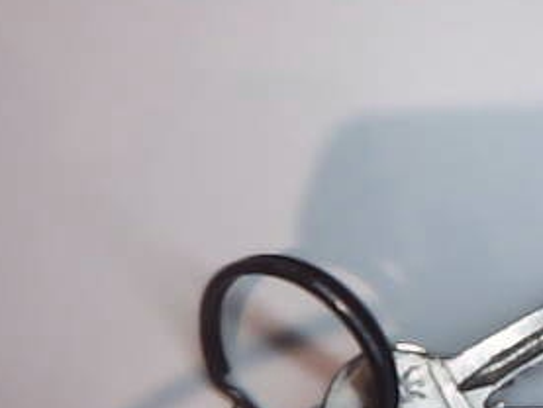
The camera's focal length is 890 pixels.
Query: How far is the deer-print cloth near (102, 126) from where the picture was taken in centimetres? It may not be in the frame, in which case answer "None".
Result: None
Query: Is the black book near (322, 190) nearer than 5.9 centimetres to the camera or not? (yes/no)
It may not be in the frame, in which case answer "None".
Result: None
Query: How far is the spot at (198, 204) from me, looking through this camera in centimetres?
Result: Around 16.1 centimetres
Query: Checking: how far is the keys near (404, 403) from my camera right now in centimetres? It may not be in the frame, in which case answer "None".
Result: Around 13.4 centimetres
Query: Give me the range from the camera to the spot at (510, 116). Give it in centimetres.
Result: Around 15.3 centimetres
